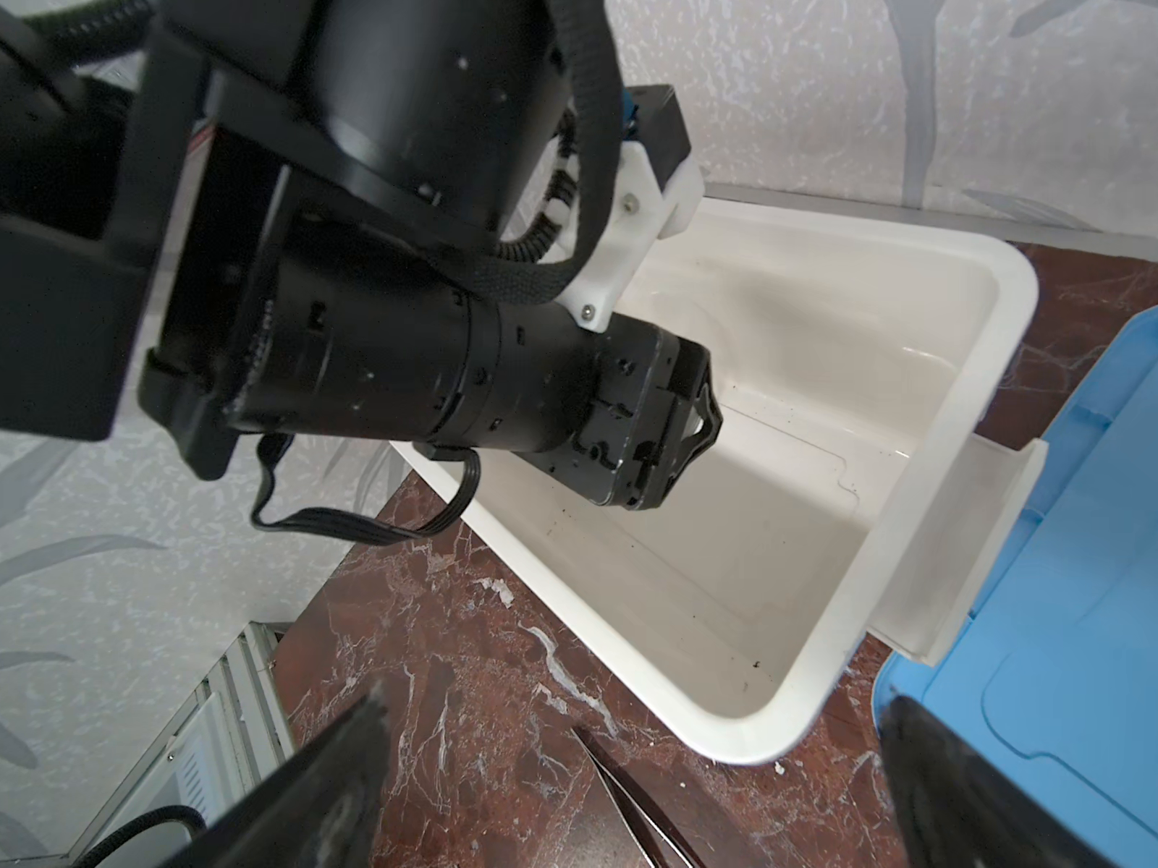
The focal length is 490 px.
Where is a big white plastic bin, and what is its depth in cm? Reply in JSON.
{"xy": [831, 529], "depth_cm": 35.1}
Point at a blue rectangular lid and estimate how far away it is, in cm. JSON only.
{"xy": [1135, 676], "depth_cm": 25.4}
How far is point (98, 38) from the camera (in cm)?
10.6
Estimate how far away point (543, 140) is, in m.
0.12
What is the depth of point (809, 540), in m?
0.35
